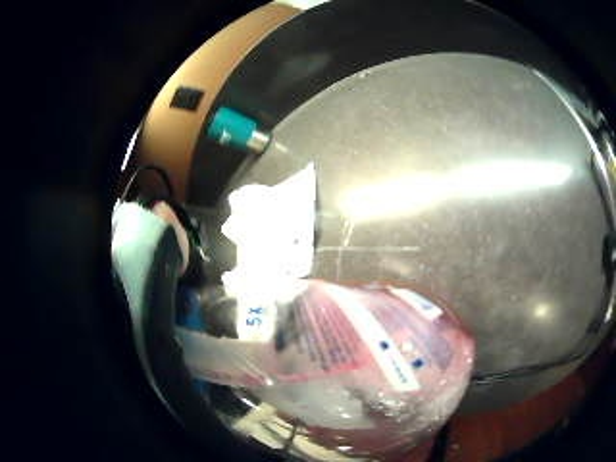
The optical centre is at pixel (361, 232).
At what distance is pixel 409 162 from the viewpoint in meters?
0.160

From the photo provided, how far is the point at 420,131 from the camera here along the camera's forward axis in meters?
0.159
